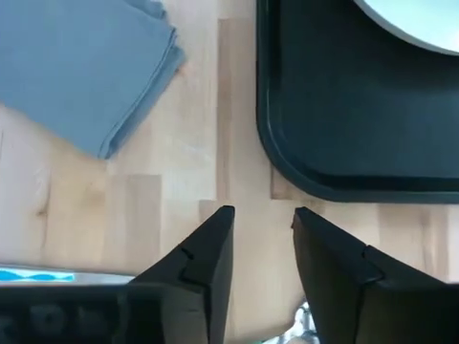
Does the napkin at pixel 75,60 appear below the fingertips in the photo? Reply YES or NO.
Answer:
NO.
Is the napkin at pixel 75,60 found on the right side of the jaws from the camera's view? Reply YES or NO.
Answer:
NO
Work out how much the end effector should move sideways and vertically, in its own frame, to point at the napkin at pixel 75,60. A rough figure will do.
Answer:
Move 15 centimeters to the left and 5 centimeters up.
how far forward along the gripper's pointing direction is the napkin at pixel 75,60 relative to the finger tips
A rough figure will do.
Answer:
Close to 18 centimeters.
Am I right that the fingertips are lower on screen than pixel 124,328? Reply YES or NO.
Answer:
NO.
